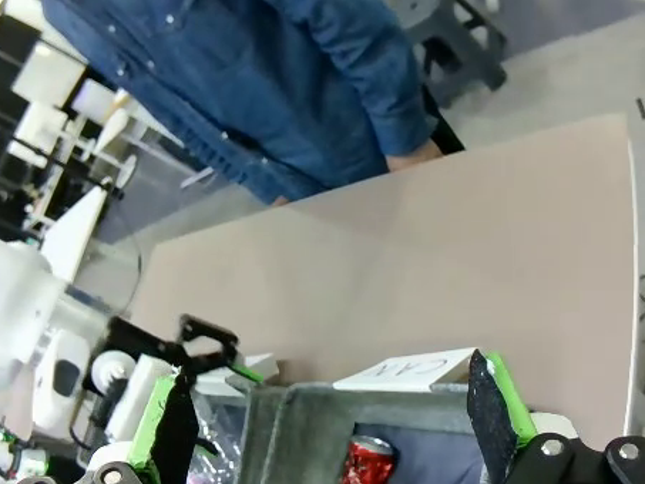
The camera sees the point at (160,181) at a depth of 421 cm.
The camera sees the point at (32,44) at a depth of 512 cm.
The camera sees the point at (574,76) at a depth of 167 cm.
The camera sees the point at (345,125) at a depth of 84 cm.
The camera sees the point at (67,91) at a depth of 540 cm.
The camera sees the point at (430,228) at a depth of 68 cm.
